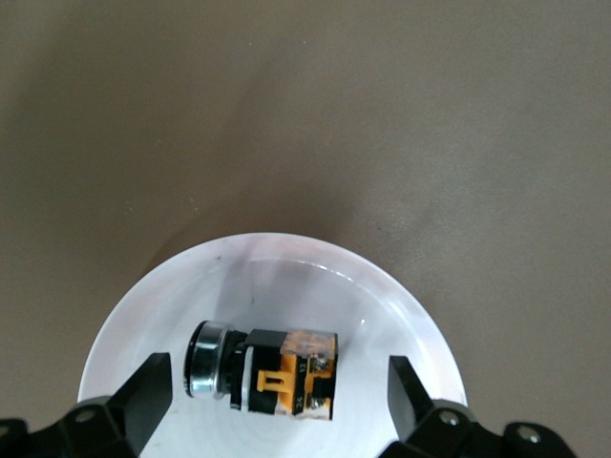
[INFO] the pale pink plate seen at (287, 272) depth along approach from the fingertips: 23 millimeters
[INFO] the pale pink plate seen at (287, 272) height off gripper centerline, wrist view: up 37 millimeters
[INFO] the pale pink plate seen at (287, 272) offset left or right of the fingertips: right 1 millimeter
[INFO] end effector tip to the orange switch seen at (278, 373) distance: 10 millimeters
